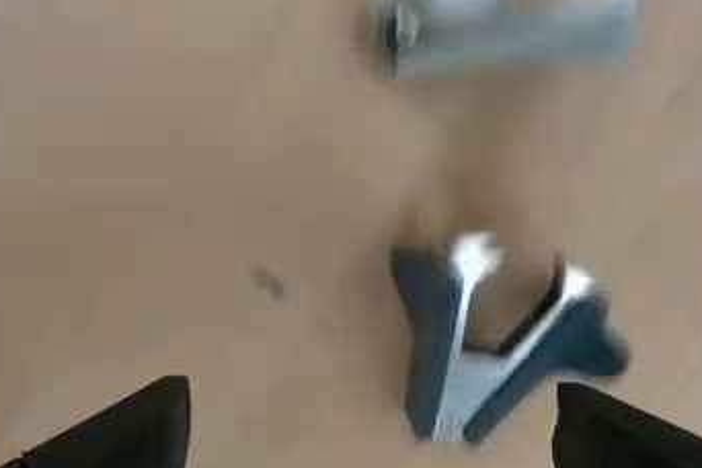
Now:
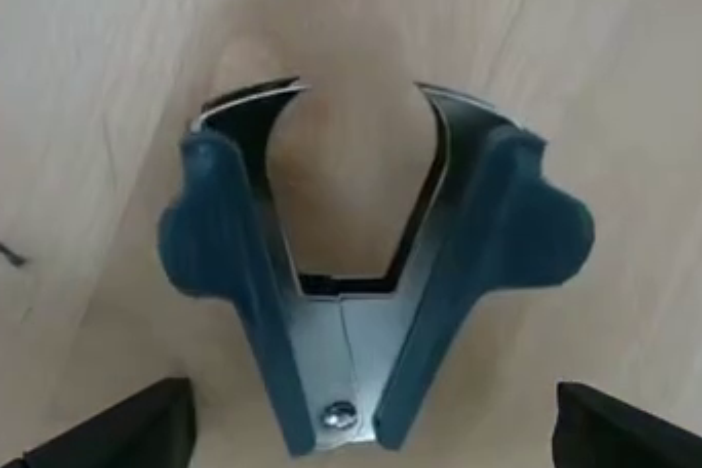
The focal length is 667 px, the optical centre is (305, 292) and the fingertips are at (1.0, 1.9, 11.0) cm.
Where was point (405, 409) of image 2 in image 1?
[486, 426]
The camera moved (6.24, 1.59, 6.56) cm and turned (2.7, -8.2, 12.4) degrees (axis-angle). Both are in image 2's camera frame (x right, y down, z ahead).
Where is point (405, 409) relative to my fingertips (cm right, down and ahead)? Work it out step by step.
Same point in image 1: (486, 426)
Lens distortion: small
Corrected for the turn = (486, 426) rotated by (-2.7, 8.2, -12.4) degrees = (625, 411)
Disparity in x = 625 - 405 = 220 px
Pixels from centre = 625 - 305 = 320 px
Depth = (focal length · move right - pixels from centre · move ahead) / disparity = (667 · 6.24 - 320 · 6.56) / 220 = (4162.08 - 2099.2) / 220 = 2062.88 / 220 = 9.4 cm
Right of the camera = (x - centre x) · depth / focal length = (405 - 305) · 9.4 / 667 = 1.4 cm
Down from the camera = (y - centre y) · depth / focal length = (409 - 292) · 9.4 / 667 = 1.6 cm
From the fingertips = (right, down, depth) - fingertips = (1.4, 1.6, 9.4) - (1.0, 1.9, 11.0) = (0.4, -0.3, -1.6) cm
Between the fingers? yes
